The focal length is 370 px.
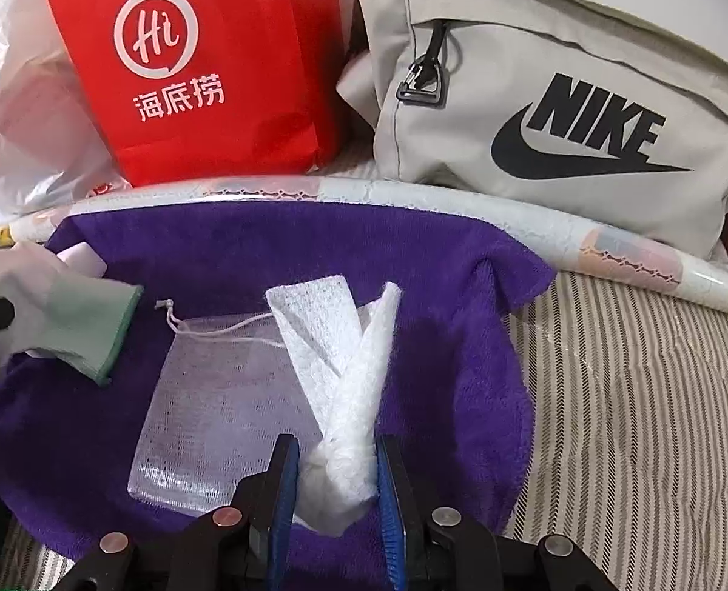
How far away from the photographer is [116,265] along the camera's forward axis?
23.8 centimetres

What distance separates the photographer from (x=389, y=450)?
0.331ft

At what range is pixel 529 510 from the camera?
13.0 cm

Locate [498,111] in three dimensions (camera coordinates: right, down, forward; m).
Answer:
(0.083, -0.115, 0.199)

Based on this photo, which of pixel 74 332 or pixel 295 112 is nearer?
pixel 74 332

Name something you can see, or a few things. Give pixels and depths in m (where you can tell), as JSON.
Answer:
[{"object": "towel", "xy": [451, 363], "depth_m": 0.154}, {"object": "sock", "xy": [74, 327], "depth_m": 0.172}, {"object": "striped mattress", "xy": [663, 424]}, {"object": "crumpled white tissue", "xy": [347, 411], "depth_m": 0.112}, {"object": "clear mesh drawstring pouch", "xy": [214, 411]}, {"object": "grey Nike bag", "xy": [560, 90], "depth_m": 0.179}]

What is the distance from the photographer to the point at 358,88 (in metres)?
0.251

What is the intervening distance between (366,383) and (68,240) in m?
0.285

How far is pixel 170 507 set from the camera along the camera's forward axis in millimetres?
123

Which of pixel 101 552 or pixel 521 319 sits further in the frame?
pixel 521 319

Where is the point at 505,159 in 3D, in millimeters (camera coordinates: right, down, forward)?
(88, -87, 212)

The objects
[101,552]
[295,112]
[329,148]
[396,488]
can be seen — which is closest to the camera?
[101,552]

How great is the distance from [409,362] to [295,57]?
22.3 centimetres

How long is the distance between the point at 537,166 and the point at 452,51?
0.090 metres

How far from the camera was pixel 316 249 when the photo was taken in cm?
20.9

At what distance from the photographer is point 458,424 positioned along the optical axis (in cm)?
12.7

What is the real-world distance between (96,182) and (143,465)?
338 mm

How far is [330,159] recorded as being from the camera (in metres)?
0.310
